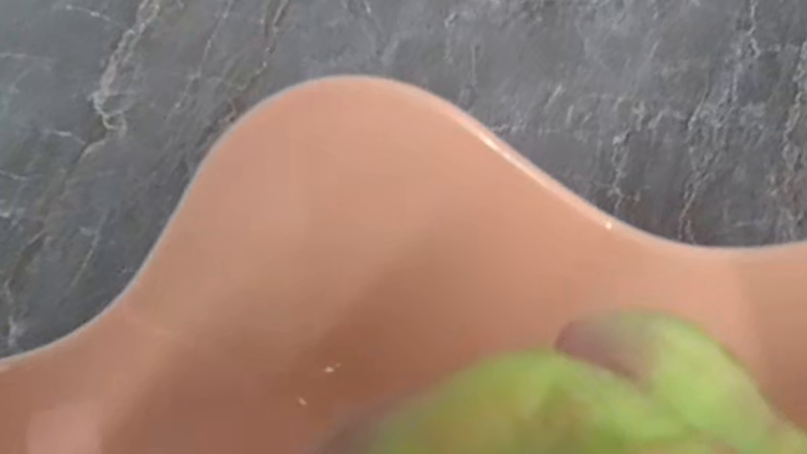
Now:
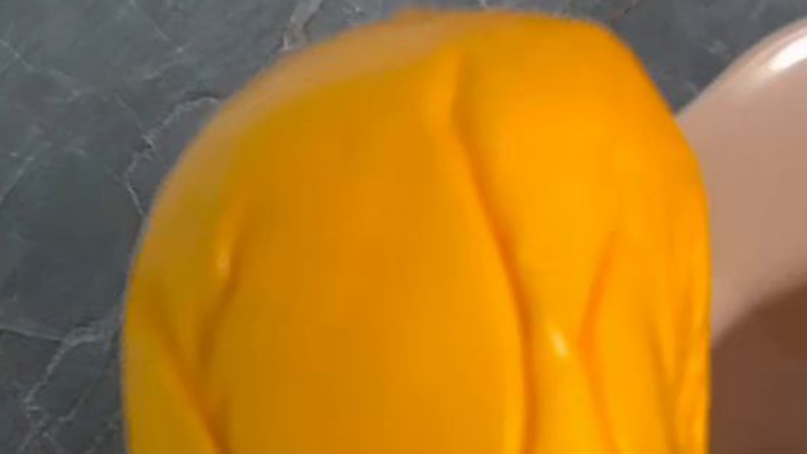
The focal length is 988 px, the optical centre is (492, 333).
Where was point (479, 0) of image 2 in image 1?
[95, 109]
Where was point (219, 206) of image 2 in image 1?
moved
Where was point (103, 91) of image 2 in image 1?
out of view
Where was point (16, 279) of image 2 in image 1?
out of view
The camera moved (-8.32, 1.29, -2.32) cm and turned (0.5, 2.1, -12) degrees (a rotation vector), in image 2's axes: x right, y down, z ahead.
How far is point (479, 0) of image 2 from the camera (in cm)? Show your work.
In image 1: (95, 109)
Lens distortion: small, but non-square pixels can throw off triangulation
Depth by eye ~ 24.4 cm
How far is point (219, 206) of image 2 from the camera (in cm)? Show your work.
In image 1: it moved, so can't triangulate
Depth by eye ~ 7.0 cm
